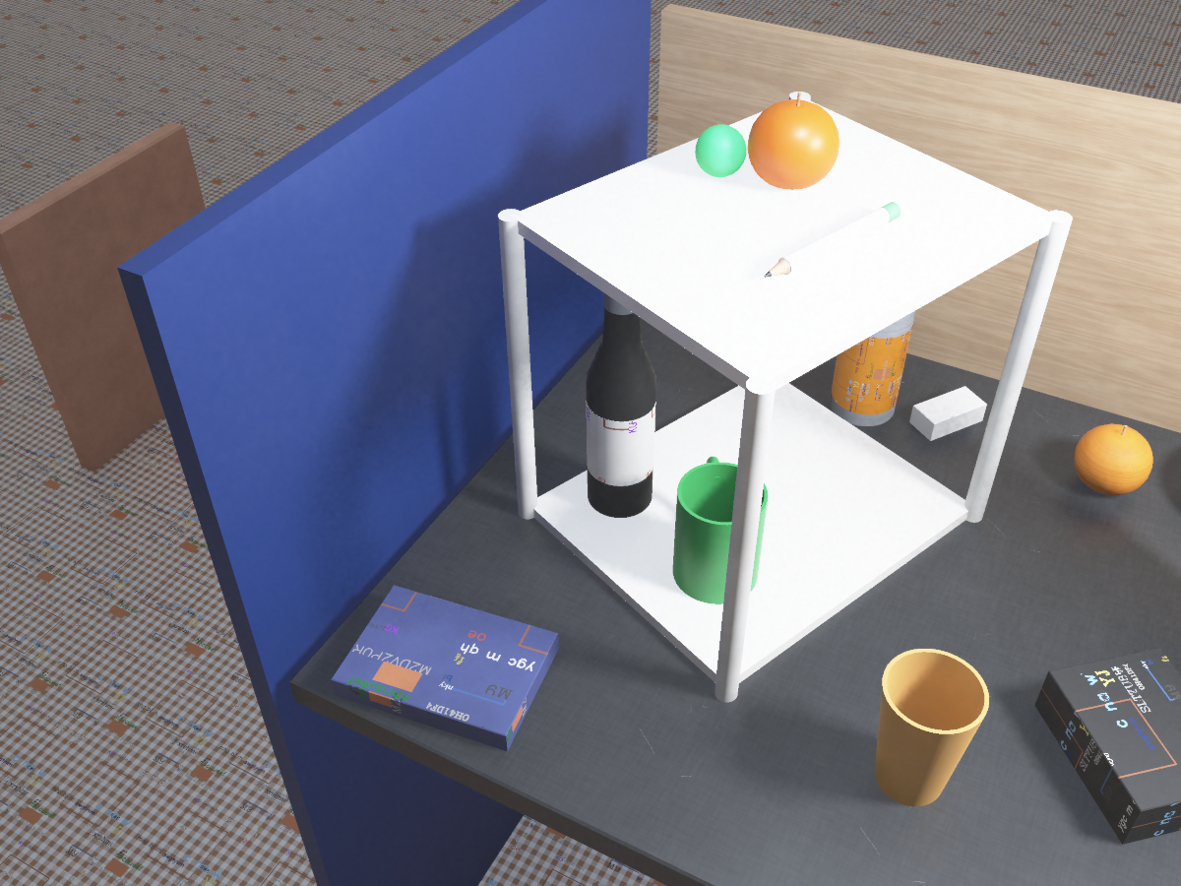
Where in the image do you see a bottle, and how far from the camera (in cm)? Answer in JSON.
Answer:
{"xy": [620, 417], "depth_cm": 99.2}

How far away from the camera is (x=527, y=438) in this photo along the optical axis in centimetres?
102.2

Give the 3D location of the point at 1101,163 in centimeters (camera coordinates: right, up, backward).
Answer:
(46.8, 25.5, -108.0)

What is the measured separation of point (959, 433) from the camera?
1.172 meters

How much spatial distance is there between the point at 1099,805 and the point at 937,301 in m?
0.568

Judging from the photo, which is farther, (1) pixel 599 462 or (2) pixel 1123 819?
(1) pixel 599 462

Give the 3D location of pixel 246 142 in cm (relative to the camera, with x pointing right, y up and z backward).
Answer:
(-91.0, 79.6, -312.4)

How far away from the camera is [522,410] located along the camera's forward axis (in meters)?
1.000

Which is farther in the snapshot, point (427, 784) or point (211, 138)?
point (211, 138)

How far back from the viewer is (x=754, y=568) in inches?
38.79

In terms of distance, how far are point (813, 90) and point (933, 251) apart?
15.54 inches

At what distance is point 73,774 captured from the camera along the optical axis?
169.1cm

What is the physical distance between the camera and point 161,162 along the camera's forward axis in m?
2.072

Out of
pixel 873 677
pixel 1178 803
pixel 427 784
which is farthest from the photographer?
pixel 427 784

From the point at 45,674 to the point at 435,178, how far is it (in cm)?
127.5

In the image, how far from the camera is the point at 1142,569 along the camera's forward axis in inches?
40.75

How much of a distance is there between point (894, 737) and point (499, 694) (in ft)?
0.975

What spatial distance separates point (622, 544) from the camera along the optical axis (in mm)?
1046
